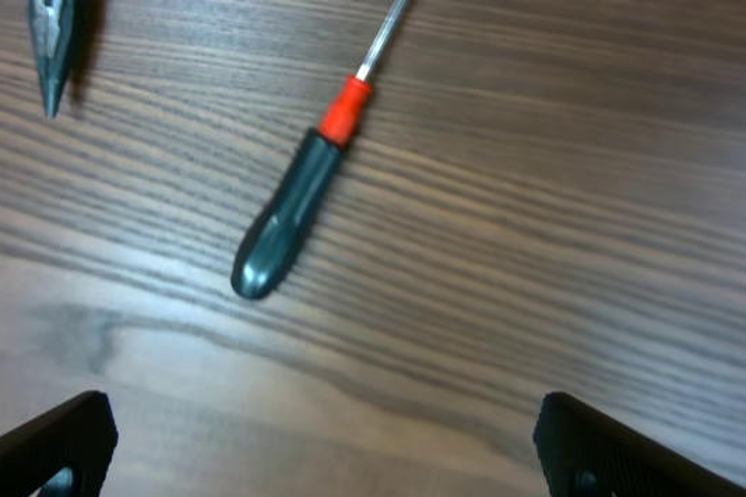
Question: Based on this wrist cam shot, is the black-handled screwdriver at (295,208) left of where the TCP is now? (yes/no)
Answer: yes

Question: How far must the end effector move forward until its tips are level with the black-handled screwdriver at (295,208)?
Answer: 95 millimetres

